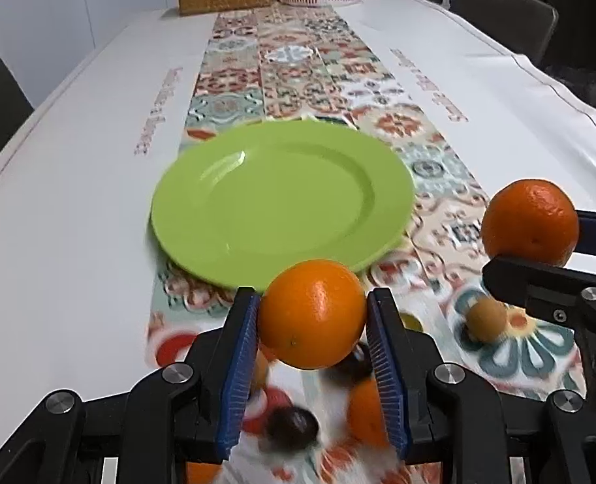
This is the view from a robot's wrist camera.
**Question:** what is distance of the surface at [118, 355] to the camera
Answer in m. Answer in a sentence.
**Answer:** The distance from the camera to the surface at [118, 355] is 0.244m.

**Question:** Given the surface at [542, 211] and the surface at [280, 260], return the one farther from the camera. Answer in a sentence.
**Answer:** Between the surface at [542, 211] and the surface at [280, 260], the one lying at greater depth is the surface at [280, 260].

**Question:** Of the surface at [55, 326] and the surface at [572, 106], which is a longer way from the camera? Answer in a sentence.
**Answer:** Looking at the surface at [55, 326] and the surface at [572, 106], the one further back is the surface at [572, 106].

